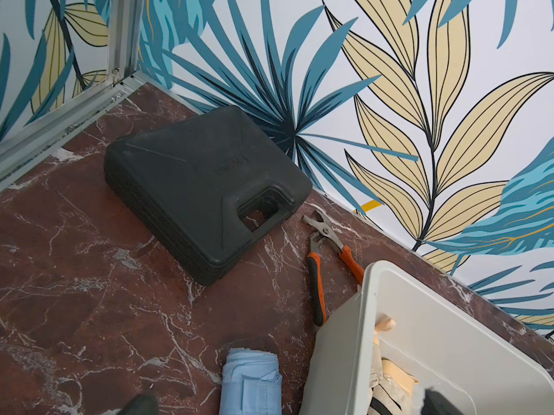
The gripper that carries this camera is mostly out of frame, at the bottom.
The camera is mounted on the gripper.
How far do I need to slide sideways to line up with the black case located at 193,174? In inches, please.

4.5 inches to the left

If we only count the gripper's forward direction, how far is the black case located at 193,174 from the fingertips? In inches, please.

11.9 inches

